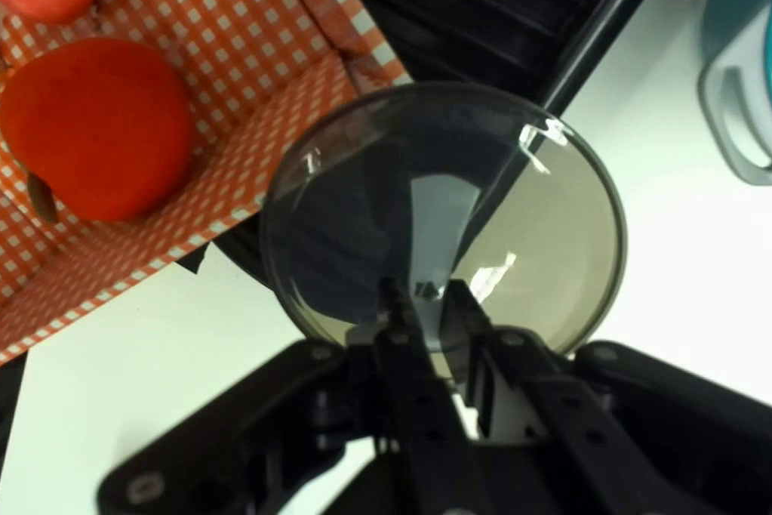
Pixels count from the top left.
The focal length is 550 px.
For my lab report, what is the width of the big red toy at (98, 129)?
roughly 7.5 cm
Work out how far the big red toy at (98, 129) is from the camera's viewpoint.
22.3 cm, roughly.
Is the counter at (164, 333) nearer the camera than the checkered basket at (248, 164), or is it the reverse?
Should be the checkered basket.
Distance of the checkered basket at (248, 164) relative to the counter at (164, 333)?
It's about 22.2 cm.
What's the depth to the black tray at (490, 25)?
26.1 cm, roughly.
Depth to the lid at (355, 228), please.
Looks like 17.0 cm.
